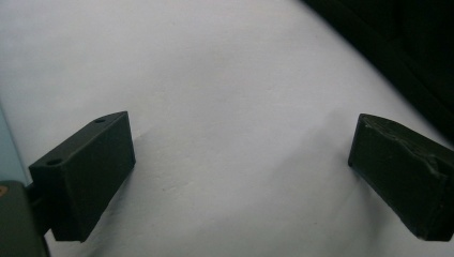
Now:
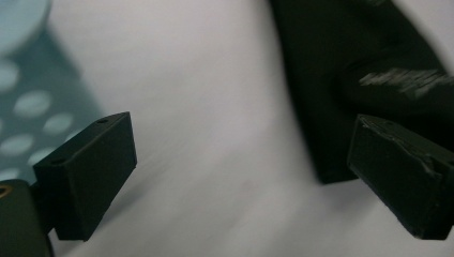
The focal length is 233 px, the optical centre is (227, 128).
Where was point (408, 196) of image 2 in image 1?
on the gripper
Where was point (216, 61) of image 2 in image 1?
[196, 64]
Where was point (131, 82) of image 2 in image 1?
[75, 101]
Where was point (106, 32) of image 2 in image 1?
[52, 31]
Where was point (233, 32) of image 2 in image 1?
[223, 21]
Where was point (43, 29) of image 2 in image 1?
out of view
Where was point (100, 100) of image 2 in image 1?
[30, 127]
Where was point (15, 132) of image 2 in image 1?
out of view
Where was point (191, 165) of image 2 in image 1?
[145, 228]
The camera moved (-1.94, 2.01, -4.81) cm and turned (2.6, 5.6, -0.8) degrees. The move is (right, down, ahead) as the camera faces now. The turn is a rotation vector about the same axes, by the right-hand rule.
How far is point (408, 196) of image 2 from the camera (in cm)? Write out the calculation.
Same point in image 1: it moves with the camera, so can't triangulate
Estimated depth ~ 6.3 cm
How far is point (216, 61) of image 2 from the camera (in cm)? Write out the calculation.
Same point in image 1: (196, 64)
Lens distortion: small
With the camera's turn undone = (196, 64) rotated by (-2.6, -5.6, 0.8) degrees = (174, 74)
Parallax in x = 174 - 216 = -42 px
Pixels from centre = 174 - 227 = -53 px
Depth = (focal length * move right - pixels from centre * move ahead) / parallax = (233 * (-1.94) - (-53) * (-4.81)) / (-42) = (-452.02 - 254.93) / (-42) = -706.95 / (-42) = 16.8 cm
